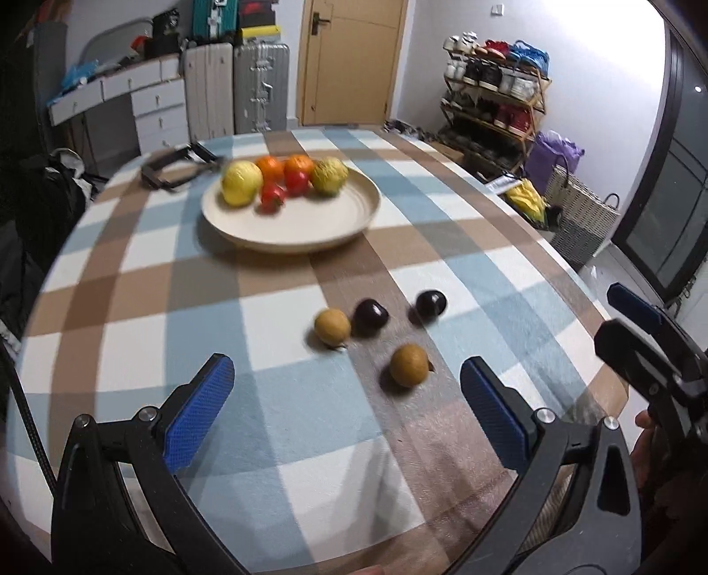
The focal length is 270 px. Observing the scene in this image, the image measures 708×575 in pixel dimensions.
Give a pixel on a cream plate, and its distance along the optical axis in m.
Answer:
(309, 230), 0.271 m

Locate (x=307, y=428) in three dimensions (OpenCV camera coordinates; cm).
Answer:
(-2.3, 9.0, 14.2)

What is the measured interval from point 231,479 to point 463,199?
0.430 metres

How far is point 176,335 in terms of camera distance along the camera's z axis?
0.172 metres

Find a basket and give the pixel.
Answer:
(580, 217)

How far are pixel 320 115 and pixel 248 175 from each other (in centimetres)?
223.4

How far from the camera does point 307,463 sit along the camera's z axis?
4.98 inches

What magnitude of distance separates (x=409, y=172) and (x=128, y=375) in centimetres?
46.1

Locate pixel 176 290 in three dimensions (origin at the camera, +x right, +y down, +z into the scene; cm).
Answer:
(-14.6, 1.2, 20.1)

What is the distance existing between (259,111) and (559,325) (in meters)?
1.776

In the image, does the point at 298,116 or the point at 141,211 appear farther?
the point at 298,116

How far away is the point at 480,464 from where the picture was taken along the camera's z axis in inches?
5.05

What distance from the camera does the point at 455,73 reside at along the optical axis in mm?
1229

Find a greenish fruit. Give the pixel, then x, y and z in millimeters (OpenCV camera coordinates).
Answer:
(329, 175), at (-19, -116, 294)

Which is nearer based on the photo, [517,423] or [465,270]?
[517,423]

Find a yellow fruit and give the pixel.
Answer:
(241, 188)

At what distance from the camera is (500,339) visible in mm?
202

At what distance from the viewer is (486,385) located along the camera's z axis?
8.4cm

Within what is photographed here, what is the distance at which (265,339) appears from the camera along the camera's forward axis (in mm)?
182

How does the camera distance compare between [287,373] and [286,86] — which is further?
[286,86]

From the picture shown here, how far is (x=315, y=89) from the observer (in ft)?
6.149
